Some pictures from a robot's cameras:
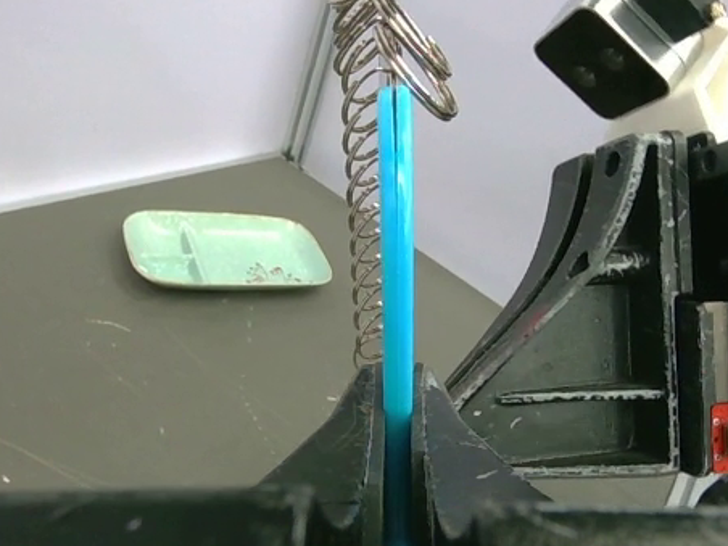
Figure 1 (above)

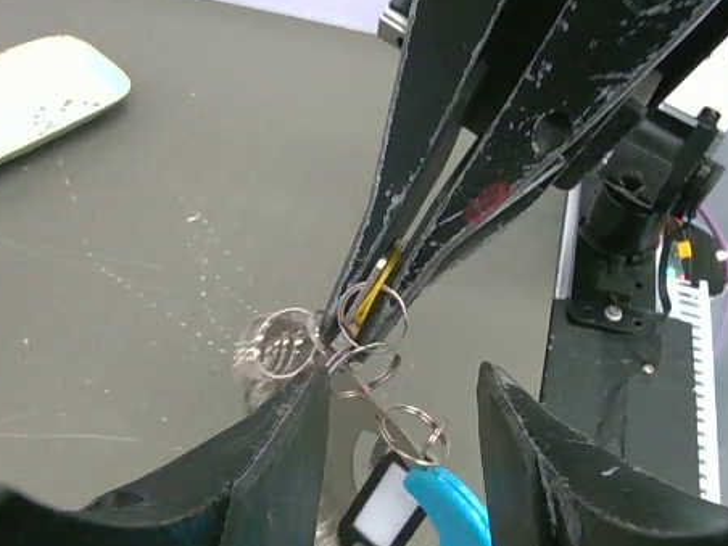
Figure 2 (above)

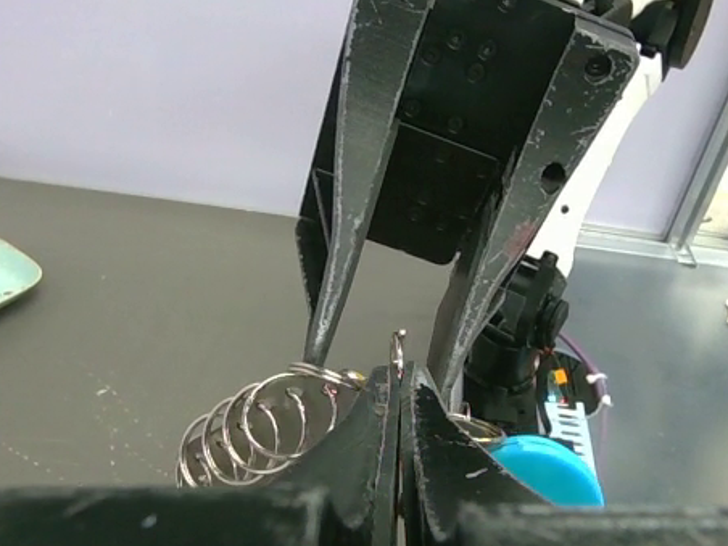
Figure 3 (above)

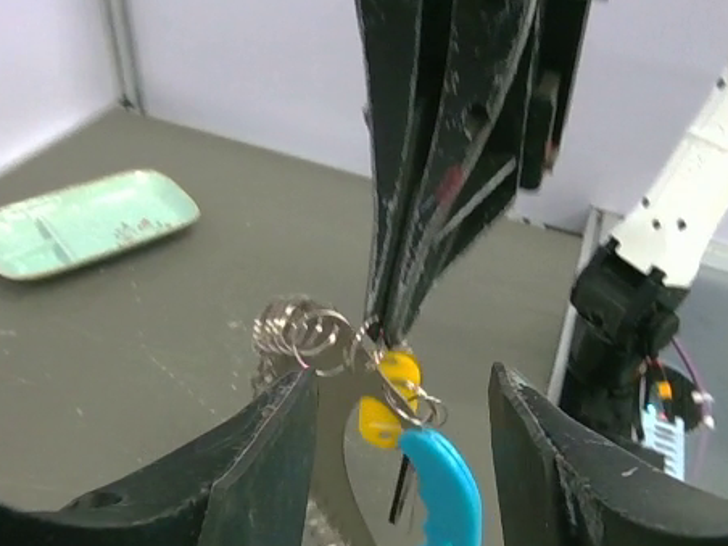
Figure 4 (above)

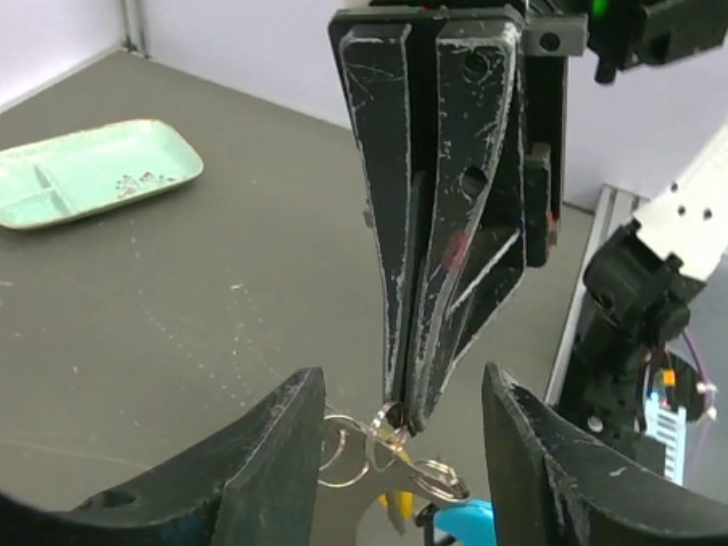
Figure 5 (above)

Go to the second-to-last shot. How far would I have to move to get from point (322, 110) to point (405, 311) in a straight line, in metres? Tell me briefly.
I'd say 0.737 metres.

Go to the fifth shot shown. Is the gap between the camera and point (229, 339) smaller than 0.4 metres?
Nope.

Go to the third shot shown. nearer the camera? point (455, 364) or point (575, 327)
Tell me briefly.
Point (455, 364) is the nearer one.

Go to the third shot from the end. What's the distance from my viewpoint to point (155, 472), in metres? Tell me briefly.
I'd estimate 0.505 metres.

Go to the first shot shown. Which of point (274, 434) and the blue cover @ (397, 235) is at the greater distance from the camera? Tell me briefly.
Point (274, 434), by depth.

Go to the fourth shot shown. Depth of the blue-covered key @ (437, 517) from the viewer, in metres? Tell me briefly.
Close to 0.232 metres.

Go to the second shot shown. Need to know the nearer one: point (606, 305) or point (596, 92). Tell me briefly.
Pretty sure it's point (596, 92).

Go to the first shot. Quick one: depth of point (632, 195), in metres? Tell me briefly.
Roughly 0.178 metres.

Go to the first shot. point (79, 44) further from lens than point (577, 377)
Yep.

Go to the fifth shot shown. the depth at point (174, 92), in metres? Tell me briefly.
I'd estimate 0.865 metres.

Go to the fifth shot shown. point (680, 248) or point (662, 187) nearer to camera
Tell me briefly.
Point (680, 248) sits closer.

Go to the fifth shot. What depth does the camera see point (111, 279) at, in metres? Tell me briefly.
It's about 0.609 metres away.

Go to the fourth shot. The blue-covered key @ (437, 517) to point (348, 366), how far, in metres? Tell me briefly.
Straight line: 0.068 metres.

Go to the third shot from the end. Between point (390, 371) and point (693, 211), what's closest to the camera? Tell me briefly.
That's point (390, 371).

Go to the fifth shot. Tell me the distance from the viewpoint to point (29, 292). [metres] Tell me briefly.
It's roughly 0.585 metres from the lens.

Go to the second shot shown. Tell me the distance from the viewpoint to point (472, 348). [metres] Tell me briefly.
Its depth is about 0.477 metres.

